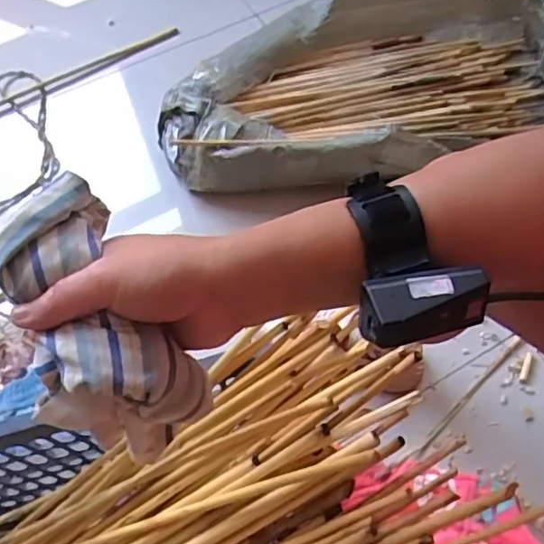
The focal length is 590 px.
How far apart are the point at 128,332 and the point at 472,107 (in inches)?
33.19

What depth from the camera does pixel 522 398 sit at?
80.0cm

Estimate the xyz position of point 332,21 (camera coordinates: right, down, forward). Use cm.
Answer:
(11.2, -46.1, 107.3)

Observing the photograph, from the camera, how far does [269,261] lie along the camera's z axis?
0.311m

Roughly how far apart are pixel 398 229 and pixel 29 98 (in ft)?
3.255

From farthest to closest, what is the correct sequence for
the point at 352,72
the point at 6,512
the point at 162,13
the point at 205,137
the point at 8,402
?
the point at 162,13
the point at 352,72
the point at 205,137
the point at 8,402
the point at 6,512

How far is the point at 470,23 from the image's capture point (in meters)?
1.113

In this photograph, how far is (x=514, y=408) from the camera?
0.796 meters

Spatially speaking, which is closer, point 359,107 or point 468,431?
point 468,431

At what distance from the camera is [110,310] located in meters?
0.322

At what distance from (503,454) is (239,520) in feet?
1.472

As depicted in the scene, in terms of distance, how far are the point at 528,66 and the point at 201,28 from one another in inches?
29.33

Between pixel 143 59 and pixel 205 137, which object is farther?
pixel 143 59

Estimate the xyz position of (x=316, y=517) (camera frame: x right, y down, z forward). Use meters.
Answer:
(0.035, 0.188, 0.460)

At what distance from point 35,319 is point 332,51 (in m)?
0.905

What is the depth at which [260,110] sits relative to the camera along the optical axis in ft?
3.182

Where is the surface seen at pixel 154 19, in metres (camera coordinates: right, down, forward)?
(-0.273, -0.593, 1.390)

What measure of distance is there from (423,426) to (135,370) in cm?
56.8

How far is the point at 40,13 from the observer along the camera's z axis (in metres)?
1.369

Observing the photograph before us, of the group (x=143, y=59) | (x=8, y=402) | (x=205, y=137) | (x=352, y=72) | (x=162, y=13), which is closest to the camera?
(x=8, y=402)

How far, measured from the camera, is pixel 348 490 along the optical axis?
450mm

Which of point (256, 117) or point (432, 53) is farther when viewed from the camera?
point (432, 53)

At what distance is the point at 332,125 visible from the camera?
96.4 centimetres
